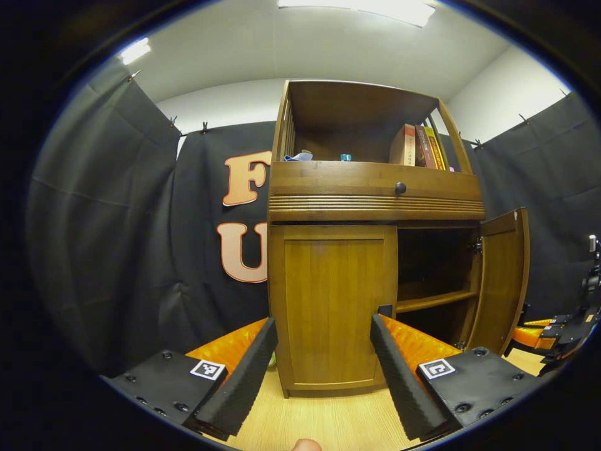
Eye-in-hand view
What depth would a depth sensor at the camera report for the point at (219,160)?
Around 1028 mm.

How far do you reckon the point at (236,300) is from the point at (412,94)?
Around 1333 mm.

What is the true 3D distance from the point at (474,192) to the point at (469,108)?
Around 2095 mm.

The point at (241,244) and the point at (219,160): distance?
Around 563 mm.

